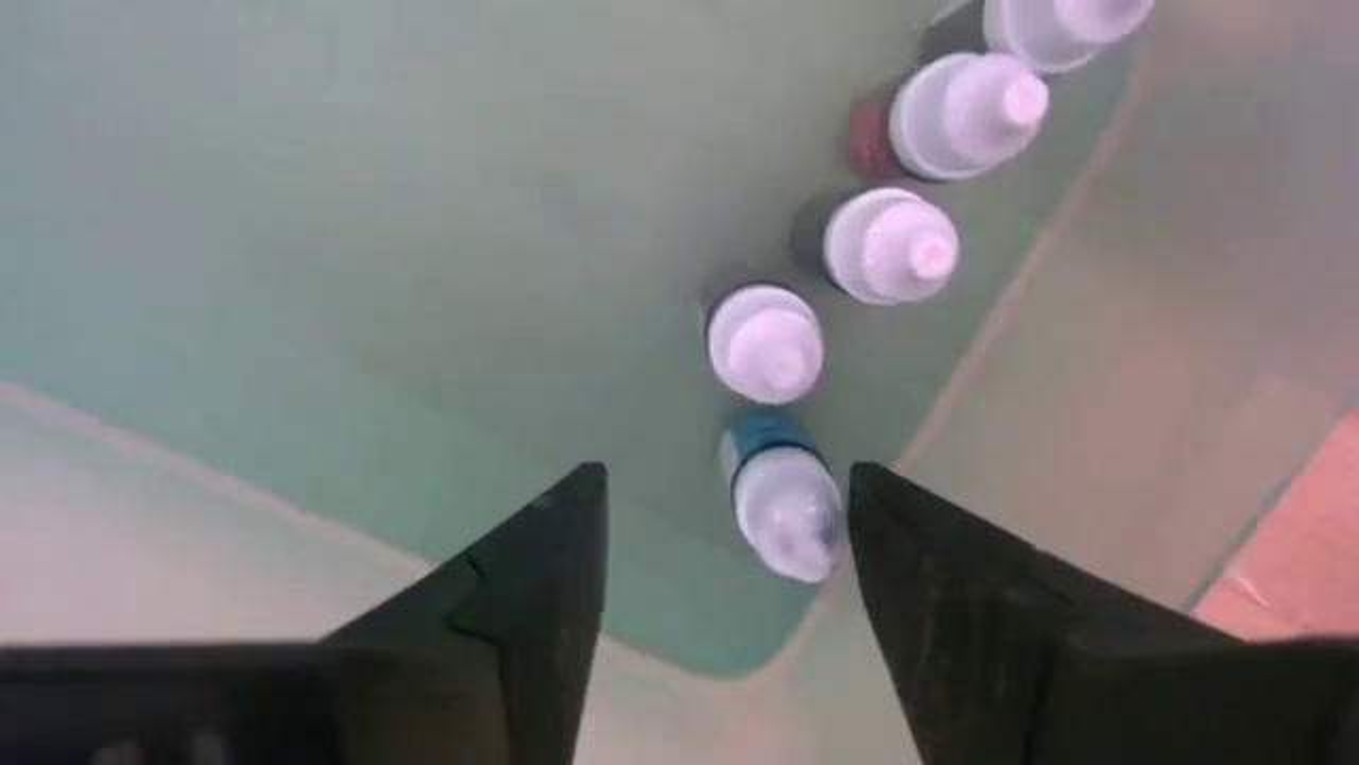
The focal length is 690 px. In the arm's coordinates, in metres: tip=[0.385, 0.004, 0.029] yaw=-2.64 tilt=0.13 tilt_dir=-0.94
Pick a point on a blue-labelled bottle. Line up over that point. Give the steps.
Blue-labelled bottle: pixel (784, 500)
Going straight down, the gripper lands at: (745, 495)
Error right in the image ≈ 0.006 m
Error up in the image ≈ 0.001 m
Image right, in the arm's axes = (cos(yaw), sin(yaw)) = (cos(-2.64), sin(-2.64)) = (-0.877, -0.481)
Image up, in the arm's axes = (-sin(yaw), cos(yaw)) = (0.481, -0.877)
Move = error right * image right + error up * image up = 0.006 * (-0.877, -0.481) + 0.001 * (0.481, -0.877) = (-0.005, -0.004) m
Goal = tip + move = (0.385, 0.004) + (-0.005, -0.004) = (0.380, 0.000) m
Distance to move = sqrt((-0.005)^2 + (-0.004)^2) = 0.006 m
Lined up to begin with (within 0.02 m)? 0.006 < 0.02, so yes
